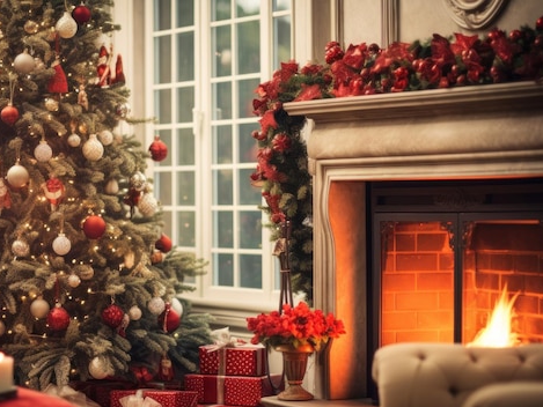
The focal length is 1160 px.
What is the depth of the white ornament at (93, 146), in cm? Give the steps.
Edge pixels: (93, 134), (93, 161)
Actual size ≈ 13.9 cm
Size in the image = 161 - 134 = 27 px
Depth = focal length · actual size / size in the image = 1160 · 13.9 / 27 = 597.2 cm
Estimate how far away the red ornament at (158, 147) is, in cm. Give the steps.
Edge pixels: (157, 136), (157, 162)
Actual size ≈ 13.7 cm
Size in the image = 162 - 136 = 26 px
Depth = focal length · actual size / size in the image = 1160 · 13.7 / 26 = 611.2 cm
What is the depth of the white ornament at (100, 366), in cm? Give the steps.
Edge pixels: (99, 356), (99, 379)
Actual size ≈ 11.3 cm
Size in the image = 379 - 356 = 23 px
Depth = focal length · actual size / size in the image = 1160 · 11.3 / 23 = 569.9 cm
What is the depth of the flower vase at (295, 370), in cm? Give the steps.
Edge pixels: (293, 346), (294, 401)
Actual size ≈ 24.6 cm
Size in the image = √((294 - 293)² + (401 - 346)²) = 55 px
Depth = focal length · actual size / size in the image = 1160 · 24.6 / 55 = 518.8 cm
